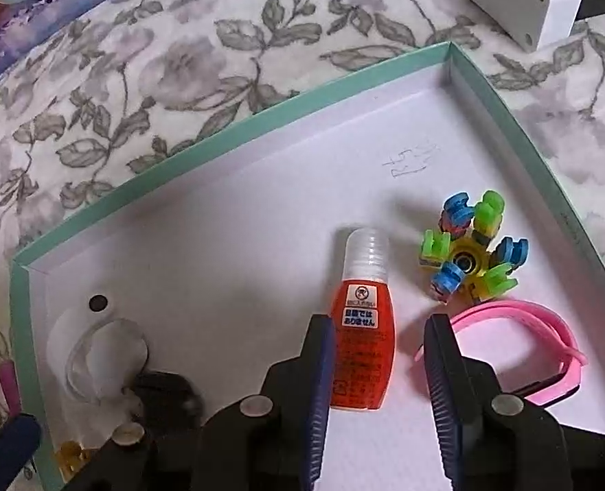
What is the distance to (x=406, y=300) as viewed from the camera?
17.7 cm

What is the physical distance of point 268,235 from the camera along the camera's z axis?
0.21 metres

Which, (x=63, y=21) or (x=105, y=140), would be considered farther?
(x=63, y=21)

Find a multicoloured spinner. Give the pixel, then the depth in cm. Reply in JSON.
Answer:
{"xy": [470, 256], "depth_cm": 14.8}

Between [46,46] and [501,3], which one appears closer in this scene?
[501,3]

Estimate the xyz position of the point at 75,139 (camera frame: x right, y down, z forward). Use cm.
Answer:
(-17.5, -7.6, 28.1)

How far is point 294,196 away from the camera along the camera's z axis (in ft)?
0.68

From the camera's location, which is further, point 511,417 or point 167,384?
point 167,384

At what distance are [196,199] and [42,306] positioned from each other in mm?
131

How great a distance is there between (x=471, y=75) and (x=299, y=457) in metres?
0.18

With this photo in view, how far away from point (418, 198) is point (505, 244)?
0.06 meters

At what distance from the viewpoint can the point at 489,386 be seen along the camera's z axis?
8.1 centimetres

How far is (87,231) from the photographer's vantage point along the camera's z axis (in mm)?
228

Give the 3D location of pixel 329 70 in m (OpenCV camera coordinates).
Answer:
(0.013, -0.102, 0.231)

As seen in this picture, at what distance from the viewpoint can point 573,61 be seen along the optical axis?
0.620ft

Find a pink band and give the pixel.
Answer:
(514, 345)

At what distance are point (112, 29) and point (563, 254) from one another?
38.9 centimetres

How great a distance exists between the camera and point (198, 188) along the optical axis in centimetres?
22.6

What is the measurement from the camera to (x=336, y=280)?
0.620ft

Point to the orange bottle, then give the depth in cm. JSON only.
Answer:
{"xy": [363, 338], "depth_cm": 15.8}
